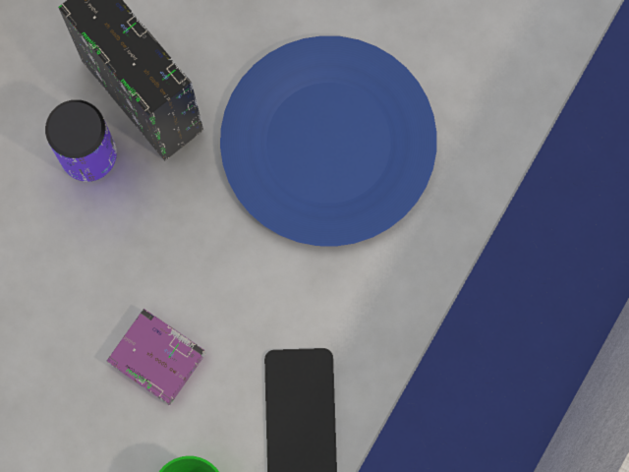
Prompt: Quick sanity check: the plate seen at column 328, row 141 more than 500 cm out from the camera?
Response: No

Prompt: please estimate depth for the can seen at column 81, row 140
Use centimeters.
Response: 211

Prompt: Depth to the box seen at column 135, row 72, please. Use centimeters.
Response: 204

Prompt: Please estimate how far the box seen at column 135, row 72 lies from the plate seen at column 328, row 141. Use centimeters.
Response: 29

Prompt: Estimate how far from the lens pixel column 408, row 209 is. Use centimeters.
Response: 220

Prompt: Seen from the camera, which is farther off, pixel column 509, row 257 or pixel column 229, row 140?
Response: pixel column 509, row 257

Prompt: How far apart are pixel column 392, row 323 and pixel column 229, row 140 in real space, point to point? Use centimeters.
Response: 28

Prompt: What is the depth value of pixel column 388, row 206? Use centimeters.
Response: 221

